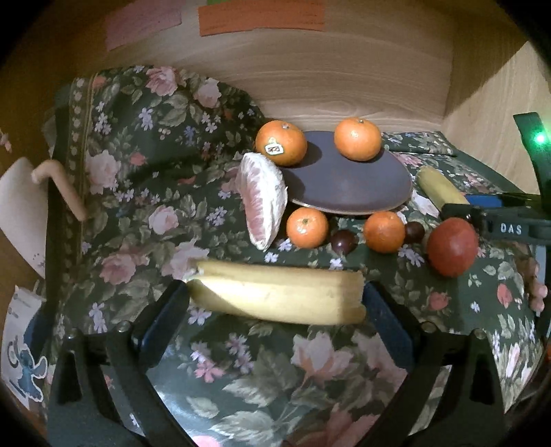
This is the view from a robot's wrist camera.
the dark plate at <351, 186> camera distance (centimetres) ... 22
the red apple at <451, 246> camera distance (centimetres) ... 12
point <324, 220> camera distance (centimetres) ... 16
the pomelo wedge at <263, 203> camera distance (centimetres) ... 17
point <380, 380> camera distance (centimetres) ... 8
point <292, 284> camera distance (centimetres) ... 10
